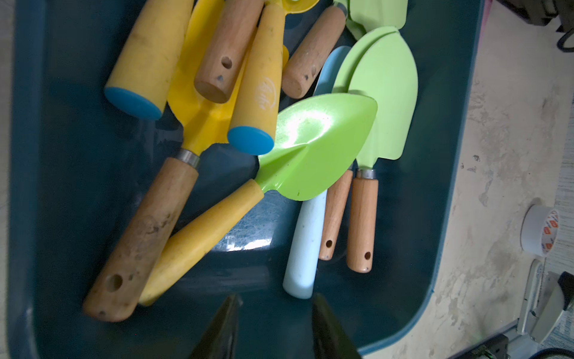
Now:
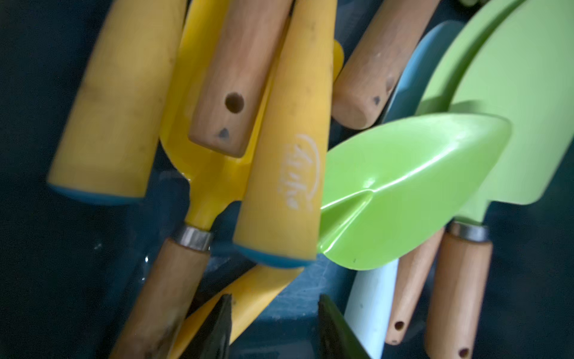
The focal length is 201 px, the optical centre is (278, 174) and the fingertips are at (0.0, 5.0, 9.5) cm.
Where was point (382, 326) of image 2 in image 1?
[317, 238]
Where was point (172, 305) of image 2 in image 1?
[173, 198]
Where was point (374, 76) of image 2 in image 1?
[304, 63]
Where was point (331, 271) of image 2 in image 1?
[283, 210]
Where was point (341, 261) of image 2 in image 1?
[290, 195]
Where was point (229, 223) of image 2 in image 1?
[210, 164]
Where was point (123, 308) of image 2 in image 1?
[121, 220]
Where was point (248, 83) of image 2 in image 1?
[234, 54]
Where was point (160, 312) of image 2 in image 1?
[165, 201]
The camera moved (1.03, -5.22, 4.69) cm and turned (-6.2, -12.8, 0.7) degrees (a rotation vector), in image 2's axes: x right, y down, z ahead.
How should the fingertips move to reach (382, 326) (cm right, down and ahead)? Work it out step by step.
In image 1: (317, 238)
Lens distortion: small
Without the rotation = (317, 238) rotated by (6.2, 12.8, -0.7) degrees = (365, 218)
Disparity in y = 218 − 326 = -108 px
Pixels from centre = 218 − 174 = 44 px
Depth = (focal length × move down − pixels from centre × move ahead) ÷ disparity = (201 × (-5.22) − 44 × 4.69) ÷ (-108) = (-1049.22 − 206.36) ÷ (-108) = -1255.58 ÷ (-108) = 11.6 cm
Right of the camera ≈ 6.0 cm
Down from the camera ≈ 8.2 cm
From the fingertips = (right, down, depth) − fingertips = (6.0, 8.2, 11.6) − (0.0, 5.0, 9.5) = (6.0, 3.2, 2.1) cm
Between the fingers? no
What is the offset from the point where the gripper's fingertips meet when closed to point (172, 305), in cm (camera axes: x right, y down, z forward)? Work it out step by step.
In image 1: (173, 198)
Lens distortion: small
Without the rotation = (173, 198) rotated by (6.2, 12.8, -0.7) degrees = (226, 176)
Disparity in y = 176 − 305 = -129 px
Pixels from centre = 176 − 174 = 2 px
Depth = (focal length × move down − pixels from centre × move ahead) ÷ disparity = (201 × (-5.22) − 2 × 4.69) ÷ (-129) = (-1049.22 − 9.38) ÷ (-129) = -1058.6 ÷ (-129) = 8.2 cm
Right of the camera ≈ -4.3 cm
Down from the camera ≈ 5.0 cm
From the fingertips = (right, down, depth) − fingertips = (-4.3, 5.0, 8.2) − (0.0, 5.0, 9.5) = (-4.3, 0.0, -1.3) cm
Between the fingers? maybe
